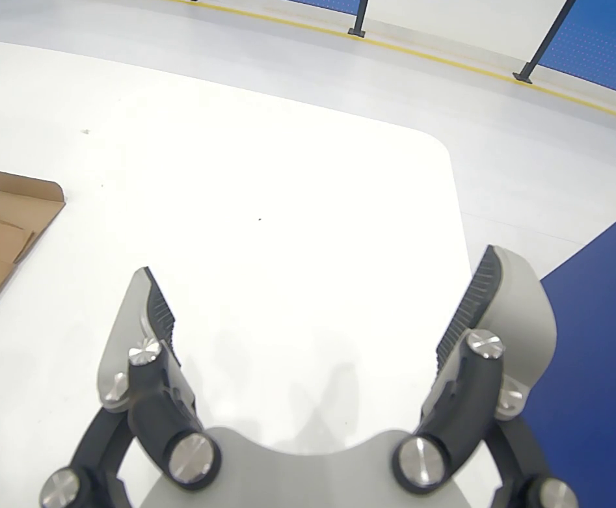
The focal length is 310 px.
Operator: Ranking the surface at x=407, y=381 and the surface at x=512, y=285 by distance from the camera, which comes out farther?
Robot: surface at x=407, y=381
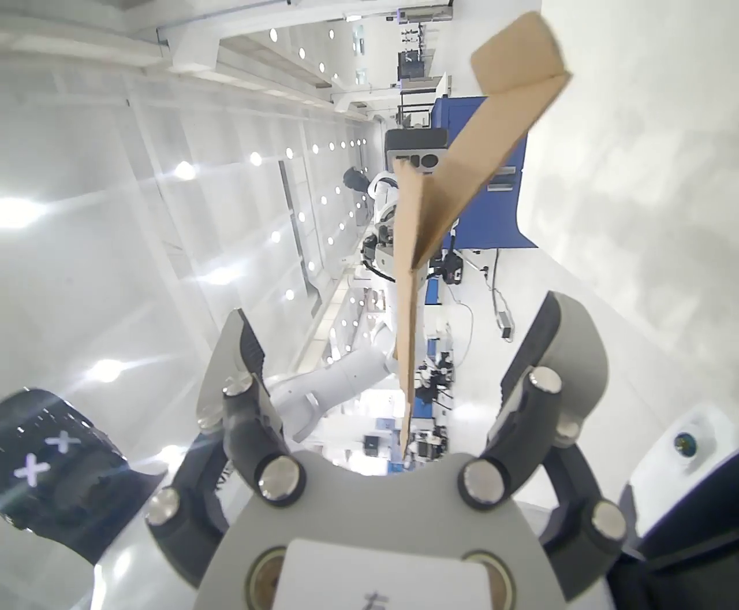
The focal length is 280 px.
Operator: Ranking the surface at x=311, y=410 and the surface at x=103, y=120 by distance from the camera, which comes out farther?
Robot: surface at x=103, y=120
